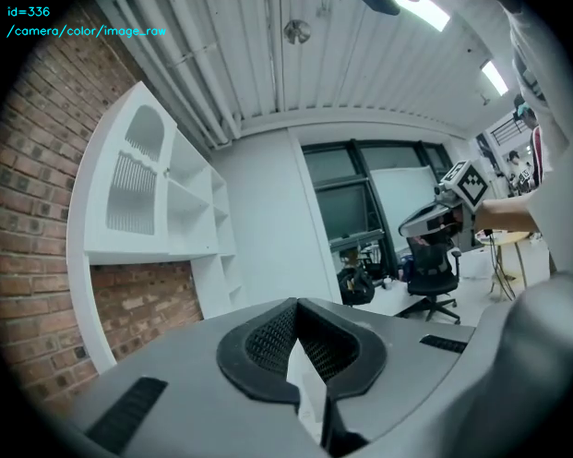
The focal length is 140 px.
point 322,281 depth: 1.37 m
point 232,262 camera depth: 1.10 m
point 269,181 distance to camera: 1.55 m
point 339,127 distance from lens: 1.65 m
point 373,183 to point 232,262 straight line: 2.04 m
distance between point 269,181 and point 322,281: 1.23 m
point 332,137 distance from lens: 1.83 m
